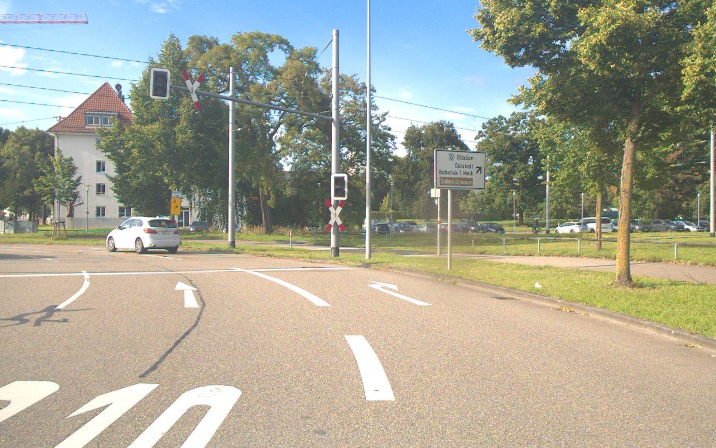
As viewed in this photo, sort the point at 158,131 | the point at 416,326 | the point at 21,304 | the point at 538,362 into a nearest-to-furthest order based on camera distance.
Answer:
the point at 538,362 → the point at 416,326 → the point at 21,304 → the point at 158,131

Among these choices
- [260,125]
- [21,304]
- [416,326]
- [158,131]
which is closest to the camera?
[416,326]

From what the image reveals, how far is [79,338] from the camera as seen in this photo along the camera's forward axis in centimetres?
808

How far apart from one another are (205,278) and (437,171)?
7142 mm

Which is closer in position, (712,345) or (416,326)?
(712,345)

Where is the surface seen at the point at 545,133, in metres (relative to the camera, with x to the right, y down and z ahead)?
(8.04, -3.70, 27.66)

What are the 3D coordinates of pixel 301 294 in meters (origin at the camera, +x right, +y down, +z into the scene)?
(-1.15, 1.37, 13.25)

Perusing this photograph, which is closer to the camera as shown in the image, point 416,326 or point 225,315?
point 416,326

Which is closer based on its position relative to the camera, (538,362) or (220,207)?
(538,362)

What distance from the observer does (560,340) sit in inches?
330

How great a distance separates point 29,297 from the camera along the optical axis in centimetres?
1237

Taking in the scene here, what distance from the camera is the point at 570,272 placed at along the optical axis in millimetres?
18238

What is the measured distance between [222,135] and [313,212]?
16.3m

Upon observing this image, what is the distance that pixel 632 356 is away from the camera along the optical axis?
291 inches

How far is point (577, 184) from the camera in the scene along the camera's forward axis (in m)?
27.9

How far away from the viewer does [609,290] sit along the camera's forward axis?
42.8 feet

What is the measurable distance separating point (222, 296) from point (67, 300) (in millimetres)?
2740

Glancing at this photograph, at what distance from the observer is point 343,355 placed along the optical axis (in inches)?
292

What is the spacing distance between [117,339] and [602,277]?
1255cm

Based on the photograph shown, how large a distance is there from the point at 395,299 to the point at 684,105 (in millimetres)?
8358

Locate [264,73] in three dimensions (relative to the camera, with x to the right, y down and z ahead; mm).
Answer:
(-6328, -9696, 44204)

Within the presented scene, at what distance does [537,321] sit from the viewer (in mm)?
10085

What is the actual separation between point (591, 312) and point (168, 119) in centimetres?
2988
